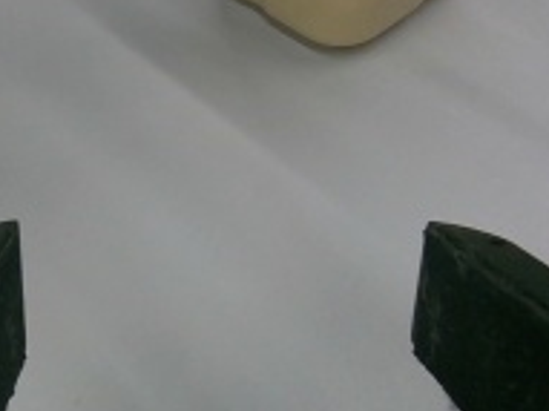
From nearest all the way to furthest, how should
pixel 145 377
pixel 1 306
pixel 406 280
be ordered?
pixel 1 306, pixel 145 377, pixel 406 280

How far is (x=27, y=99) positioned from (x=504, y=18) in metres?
0.194

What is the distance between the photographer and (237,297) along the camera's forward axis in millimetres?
196

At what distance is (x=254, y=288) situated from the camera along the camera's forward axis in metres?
0.197

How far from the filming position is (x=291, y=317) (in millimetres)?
192

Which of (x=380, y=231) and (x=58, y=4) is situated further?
(x=58, y=4)

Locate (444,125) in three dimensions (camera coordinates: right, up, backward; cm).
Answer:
(5.9, 2.9, -23.8)

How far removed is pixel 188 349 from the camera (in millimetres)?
185

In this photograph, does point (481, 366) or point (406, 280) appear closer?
point (481, 366)

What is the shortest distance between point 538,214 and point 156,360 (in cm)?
13.1

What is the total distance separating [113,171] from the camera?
0.221 meters

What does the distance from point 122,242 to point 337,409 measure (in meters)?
0.085

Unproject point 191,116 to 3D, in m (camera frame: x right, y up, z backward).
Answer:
(-0.032, 0.034, -0.237)

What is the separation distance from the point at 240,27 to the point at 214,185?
82 mm

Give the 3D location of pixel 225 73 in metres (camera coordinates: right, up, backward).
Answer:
(-0.020, 0.052, -0.250)

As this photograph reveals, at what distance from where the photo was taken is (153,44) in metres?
0.259

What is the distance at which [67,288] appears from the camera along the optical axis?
0.635 ft

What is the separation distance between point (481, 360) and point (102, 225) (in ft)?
0.481

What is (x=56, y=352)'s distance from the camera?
182 millimetres

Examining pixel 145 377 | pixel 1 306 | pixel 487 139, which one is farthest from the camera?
pixel 487 139

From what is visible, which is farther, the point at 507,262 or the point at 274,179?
the point at 274,179

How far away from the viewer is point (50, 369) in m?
0.179

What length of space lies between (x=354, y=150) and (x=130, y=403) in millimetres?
117
